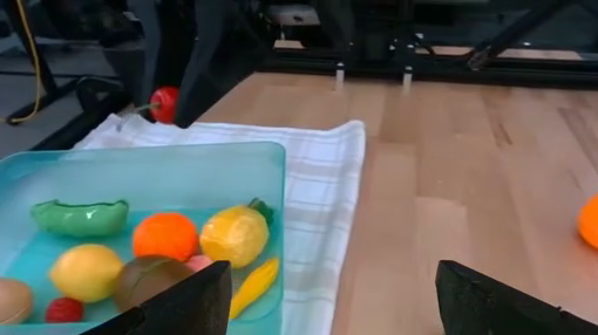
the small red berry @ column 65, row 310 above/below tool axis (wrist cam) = Down: 3.9 inches.
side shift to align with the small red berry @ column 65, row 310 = Left: 6.8 inches.
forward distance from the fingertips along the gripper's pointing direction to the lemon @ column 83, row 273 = 5.6 inches.
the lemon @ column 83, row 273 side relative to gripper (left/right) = Left.
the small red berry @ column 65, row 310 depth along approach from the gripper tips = 5.0 inches.
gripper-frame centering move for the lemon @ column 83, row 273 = Left: 6.4 inches and down: 3.0 inches.
